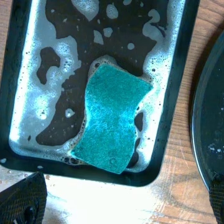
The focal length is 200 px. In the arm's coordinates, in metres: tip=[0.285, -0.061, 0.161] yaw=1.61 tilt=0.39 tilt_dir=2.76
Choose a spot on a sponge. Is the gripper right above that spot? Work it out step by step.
Sponge: at (112, 118)
Where the gripper would land: (107, 129)
Gap right in the image ≈ 0.004 m
Gap up in the image ≈ 0.012 m
Image right, in the arm's axes = (cos(yaw), sin(yaw)) = (cos(1.61), sin(1.61)) = (-0.039, 0.999)
Image up, in the arm's axes = (-sin(yaw), cos(yaw)) = (-0.999, -0.039)
Move = gap right × image right + gap up × image up = 0.004 × (-0.039, 0.999) + 0.012 × (-0.999, -0.039) = (-0.012, 0.004) m
Goal = tip + move = (0.285, -0.061) + (-0.012, 0.004) = (0.273, -0.057) m
Distance to move = √((-0.012)² + 0.004²) = 0.013 m
Lined up (within 0.02 m)? 0.013 < 0.02, so yes
